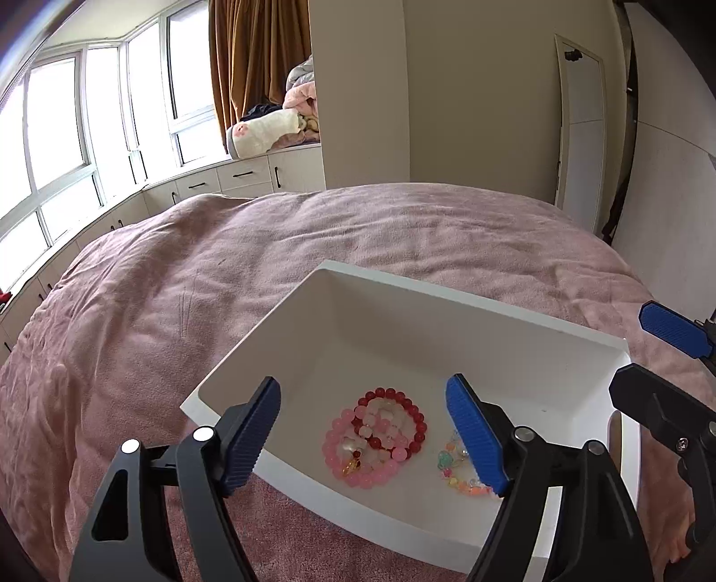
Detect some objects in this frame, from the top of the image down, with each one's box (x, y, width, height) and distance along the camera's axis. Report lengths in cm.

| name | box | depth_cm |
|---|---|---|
| pink folded blanket | [283, 81, 36, 37] | 115.5 |
| white rolled blanket | [231, 108, 72, 50] | 122.5 |
| white cabinet | [268, 147, 57, 46] | 138.0 |
| white cabinet | [217, 156, 54, 38] | 138.3 |
| white cabinet | [176, 168, 45, 32] | 140.7 |
| white cabinet | [143, 180, 38, 36] | 144.8 |
| white plastic box | [181, 261, 449, 311] | 28.8 |
| red bead bracelet | [351, 387, 76, 75] | 23.5 |
| multicolored bead bracelet | [322, 388, 105, 101] | 21.1 |
| multicolored bead bracelet | [438, 431, 54, 65] | 19.8 |

